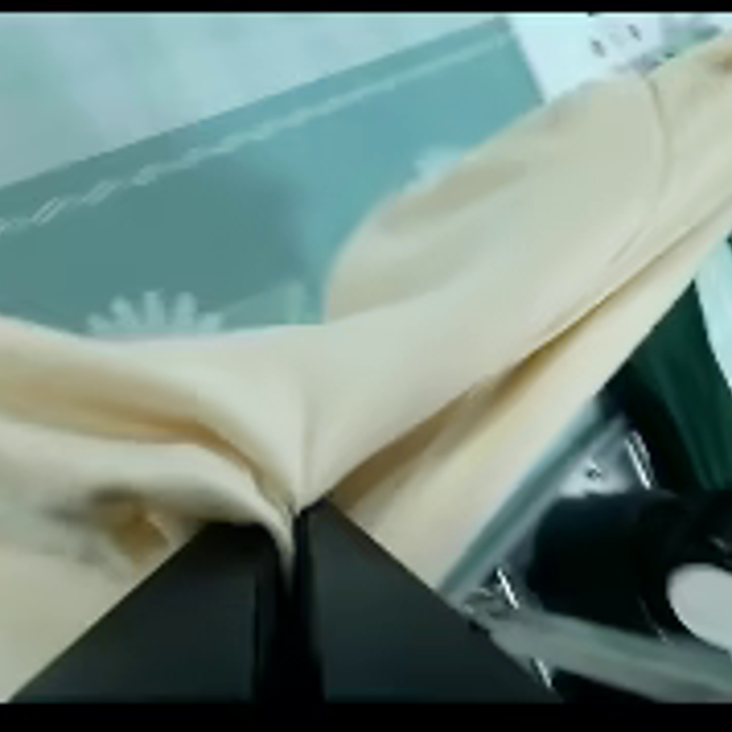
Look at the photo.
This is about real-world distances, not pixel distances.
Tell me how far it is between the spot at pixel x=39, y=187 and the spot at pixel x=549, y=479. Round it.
39 cm
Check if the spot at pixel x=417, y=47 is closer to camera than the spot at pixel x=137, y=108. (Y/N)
N
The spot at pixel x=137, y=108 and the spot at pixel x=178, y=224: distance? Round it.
7 cm
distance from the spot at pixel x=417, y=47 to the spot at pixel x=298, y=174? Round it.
18 cm
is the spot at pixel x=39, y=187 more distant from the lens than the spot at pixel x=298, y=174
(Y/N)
N
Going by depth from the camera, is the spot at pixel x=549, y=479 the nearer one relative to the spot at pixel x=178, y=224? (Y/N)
N
